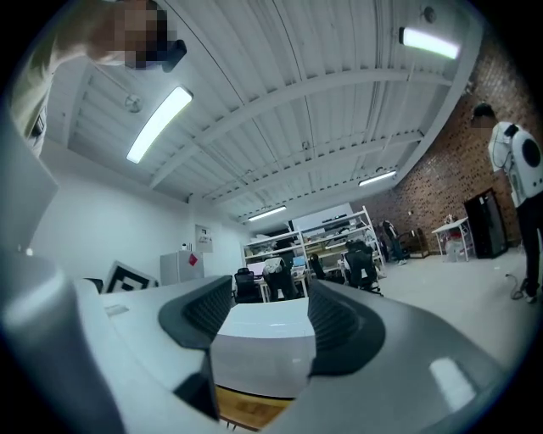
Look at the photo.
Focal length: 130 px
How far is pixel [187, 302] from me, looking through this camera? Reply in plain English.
Around 49 mm.
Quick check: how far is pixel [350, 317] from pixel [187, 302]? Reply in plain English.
82 mm
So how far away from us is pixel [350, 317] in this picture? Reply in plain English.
47 mm from the camera.
